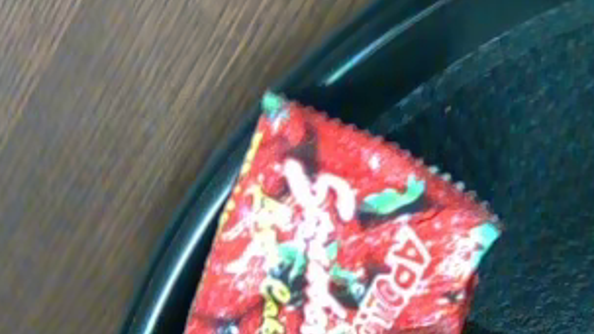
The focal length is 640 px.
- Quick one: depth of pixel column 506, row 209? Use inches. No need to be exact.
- around 5 inches
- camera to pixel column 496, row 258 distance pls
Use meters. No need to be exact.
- around 0.14 meters
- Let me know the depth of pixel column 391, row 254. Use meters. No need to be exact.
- around 0.13 meters
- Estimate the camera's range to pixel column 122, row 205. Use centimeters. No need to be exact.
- around 19 centimeters
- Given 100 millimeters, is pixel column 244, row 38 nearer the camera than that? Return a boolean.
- false
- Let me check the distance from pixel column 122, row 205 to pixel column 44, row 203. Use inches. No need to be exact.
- around 1 inch
